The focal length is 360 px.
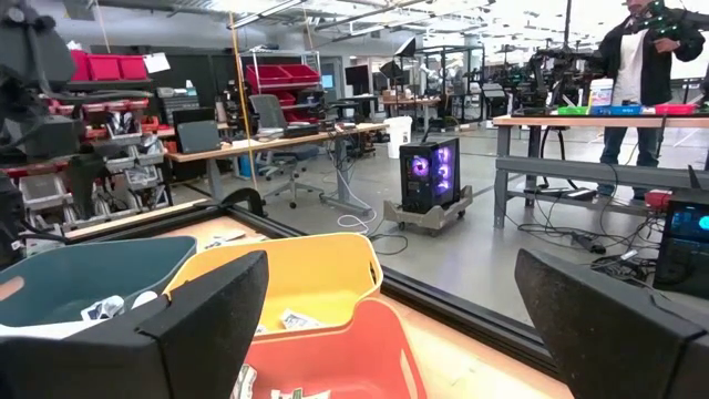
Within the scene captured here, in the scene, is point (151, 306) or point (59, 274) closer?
point (151, 306)

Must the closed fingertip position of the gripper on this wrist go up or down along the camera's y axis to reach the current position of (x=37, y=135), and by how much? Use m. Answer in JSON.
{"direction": "up", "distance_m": 0.087}

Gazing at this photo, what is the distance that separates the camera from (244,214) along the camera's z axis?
79.2cm

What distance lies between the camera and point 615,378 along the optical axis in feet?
0.23

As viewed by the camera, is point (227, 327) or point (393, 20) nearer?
point (227, 327)

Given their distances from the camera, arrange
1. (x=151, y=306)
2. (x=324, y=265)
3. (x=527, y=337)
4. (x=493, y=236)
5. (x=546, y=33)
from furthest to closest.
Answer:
(x=546, y=33) > (x=493, y=236) > (x=324, y=265) > (x=527, y=337) > (x=151, y=306)

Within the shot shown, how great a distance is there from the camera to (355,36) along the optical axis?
492.2 cm

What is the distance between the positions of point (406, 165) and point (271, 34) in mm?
3204

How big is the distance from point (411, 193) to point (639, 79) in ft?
5.18

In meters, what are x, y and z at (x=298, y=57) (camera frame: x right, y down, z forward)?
(-0.779, -1.936, 4.855)

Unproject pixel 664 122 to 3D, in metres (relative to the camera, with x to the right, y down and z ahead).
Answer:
(1.506, -0.377, 1.732)

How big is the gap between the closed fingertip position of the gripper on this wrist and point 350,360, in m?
0.24

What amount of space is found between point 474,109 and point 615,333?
5.36 meters

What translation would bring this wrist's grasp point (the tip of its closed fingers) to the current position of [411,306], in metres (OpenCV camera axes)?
(0.059, 0.114, 0.336)

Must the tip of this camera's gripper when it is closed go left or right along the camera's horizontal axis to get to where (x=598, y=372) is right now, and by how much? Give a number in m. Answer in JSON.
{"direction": "right", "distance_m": 0.041}

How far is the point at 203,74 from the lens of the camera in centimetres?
396.8

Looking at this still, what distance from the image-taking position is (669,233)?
1.76m

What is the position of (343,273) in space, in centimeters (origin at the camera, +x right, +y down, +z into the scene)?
(-1.5, 9.2, 44.7)

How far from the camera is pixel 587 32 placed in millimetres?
3834

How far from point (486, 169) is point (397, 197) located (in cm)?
118.4

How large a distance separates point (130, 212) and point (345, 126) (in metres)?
1.74

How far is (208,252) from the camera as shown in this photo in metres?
0.41

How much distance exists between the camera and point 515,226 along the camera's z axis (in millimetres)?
2690

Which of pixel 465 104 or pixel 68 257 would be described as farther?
pixel 465 104

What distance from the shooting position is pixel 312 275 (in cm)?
44.7

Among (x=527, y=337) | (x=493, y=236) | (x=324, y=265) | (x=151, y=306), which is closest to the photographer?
(x=151, y=306)

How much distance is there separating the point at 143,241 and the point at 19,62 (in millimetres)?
232
